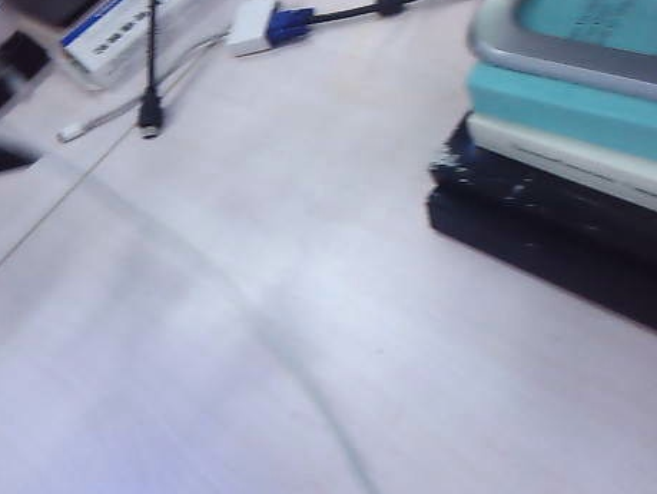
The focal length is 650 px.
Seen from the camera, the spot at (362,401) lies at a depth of 36 cm.
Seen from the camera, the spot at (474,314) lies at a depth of 36 cm.
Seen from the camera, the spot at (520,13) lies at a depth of 34 cm.
